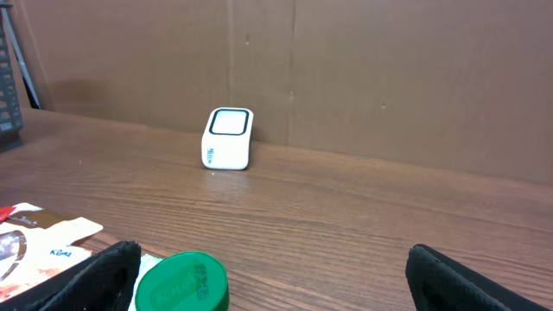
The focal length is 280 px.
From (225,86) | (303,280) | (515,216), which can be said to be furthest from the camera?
(225,86)

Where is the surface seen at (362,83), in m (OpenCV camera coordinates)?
(0.175, -0.141, 0.555)

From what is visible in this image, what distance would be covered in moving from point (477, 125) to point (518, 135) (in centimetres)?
6.8

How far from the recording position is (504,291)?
0.062 m

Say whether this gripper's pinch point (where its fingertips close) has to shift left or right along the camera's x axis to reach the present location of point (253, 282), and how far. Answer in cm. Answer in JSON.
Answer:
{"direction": "left", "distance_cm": 2.2}

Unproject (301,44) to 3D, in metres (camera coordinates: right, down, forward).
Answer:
(0.056, -0.221, 0.561)

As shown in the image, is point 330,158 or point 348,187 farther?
point 330,158

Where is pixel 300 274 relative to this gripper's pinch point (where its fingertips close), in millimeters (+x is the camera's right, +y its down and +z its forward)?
(30, 102, 225)

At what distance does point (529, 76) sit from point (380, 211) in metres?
0.347

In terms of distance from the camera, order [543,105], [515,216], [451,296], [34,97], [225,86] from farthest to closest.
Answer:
1. [34,97]
2. [225,86]
3. [543,105]
4. [515,216]
5. [451,296]

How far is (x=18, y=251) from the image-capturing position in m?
0.311

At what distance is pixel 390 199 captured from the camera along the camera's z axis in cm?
46.6

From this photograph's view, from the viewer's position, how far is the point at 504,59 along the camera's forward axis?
1.544 ft

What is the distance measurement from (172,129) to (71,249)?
464mm

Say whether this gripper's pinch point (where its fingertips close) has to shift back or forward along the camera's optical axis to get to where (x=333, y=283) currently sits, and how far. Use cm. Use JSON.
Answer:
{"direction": "forward", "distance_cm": 21.4}

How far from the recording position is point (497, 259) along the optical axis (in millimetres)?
351

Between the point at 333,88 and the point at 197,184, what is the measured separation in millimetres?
329

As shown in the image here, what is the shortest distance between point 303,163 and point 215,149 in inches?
7.08

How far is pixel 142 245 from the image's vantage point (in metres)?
0.352

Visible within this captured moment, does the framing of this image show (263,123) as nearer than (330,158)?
No

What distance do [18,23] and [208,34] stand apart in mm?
599

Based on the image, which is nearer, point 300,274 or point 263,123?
point 300,274

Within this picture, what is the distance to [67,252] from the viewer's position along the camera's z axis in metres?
0.306

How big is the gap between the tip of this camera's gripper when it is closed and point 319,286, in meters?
0.242

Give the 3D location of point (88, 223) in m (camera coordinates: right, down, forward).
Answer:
(-0.255, 0.095, 0.382)

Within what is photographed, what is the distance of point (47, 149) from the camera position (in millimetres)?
601

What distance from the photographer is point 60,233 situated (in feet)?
1.124
